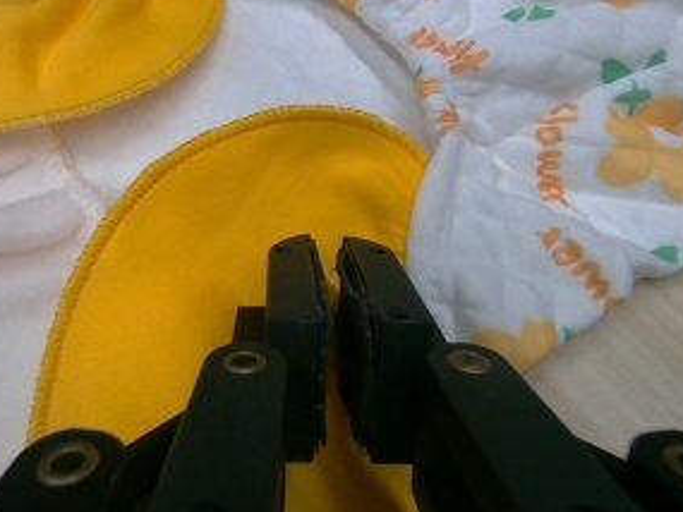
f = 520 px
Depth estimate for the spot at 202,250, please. Estimated at 3.6 inches.
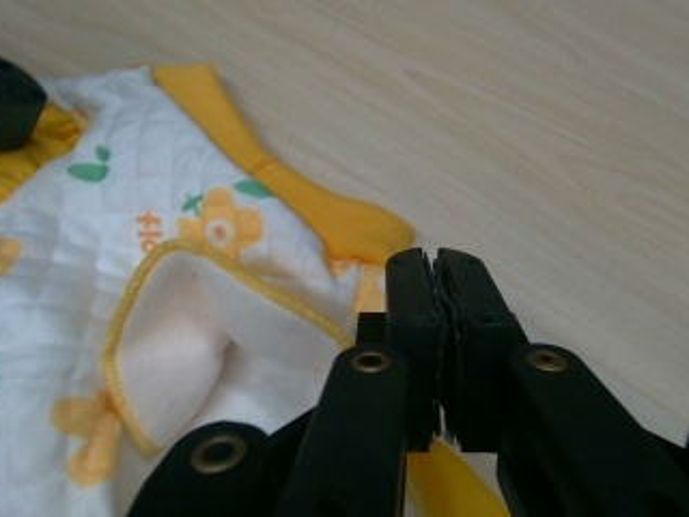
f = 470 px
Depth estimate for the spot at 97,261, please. Estimated at 5.8 inches.
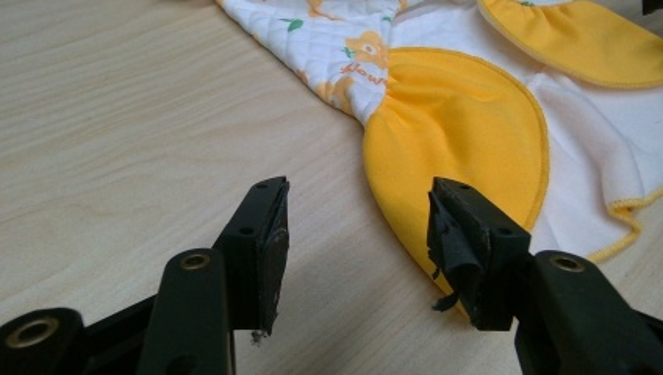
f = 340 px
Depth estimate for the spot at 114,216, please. Estimated at 5.0 inches.
